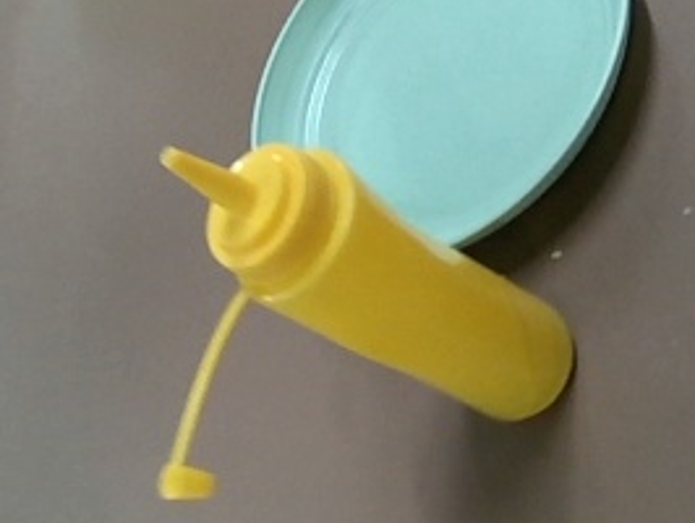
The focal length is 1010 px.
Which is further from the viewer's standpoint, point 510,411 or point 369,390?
point 369,390

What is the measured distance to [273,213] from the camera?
0.266m

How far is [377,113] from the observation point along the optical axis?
474 mm

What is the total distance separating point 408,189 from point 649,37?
4.66 inches

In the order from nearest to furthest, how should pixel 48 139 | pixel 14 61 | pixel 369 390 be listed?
pixel 369 390 → pixel 48 139 → pixel 14 61

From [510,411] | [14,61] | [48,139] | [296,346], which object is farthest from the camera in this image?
[14,61]

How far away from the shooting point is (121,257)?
57.1 cm

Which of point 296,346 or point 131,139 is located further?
point 131,139

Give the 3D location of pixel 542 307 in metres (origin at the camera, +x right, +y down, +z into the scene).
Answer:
(0.070, 0.016, 0.363)

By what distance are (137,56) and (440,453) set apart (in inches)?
14.49

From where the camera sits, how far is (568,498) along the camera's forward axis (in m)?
0.352

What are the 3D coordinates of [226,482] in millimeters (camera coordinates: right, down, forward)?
(-54, 97, 456)

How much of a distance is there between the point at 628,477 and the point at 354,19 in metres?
0.271

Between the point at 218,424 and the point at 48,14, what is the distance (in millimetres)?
411

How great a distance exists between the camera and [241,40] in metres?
0.578

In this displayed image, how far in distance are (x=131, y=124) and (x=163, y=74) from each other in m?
0.036

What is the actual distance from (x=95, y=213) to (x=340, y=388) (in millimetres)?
240

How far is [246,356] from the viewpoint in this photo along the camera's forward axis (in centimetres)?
47.7

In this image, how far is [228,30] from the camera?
592 mm

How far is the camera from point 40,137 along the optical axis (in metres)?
0.684

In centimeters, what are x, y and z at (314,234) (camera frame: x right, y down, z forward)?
(-0.9, -0.8, 26.9)

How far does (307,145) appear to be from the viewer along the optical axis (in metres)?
0.490

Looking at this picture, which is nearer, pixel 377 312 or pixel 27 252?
pixel 377 312
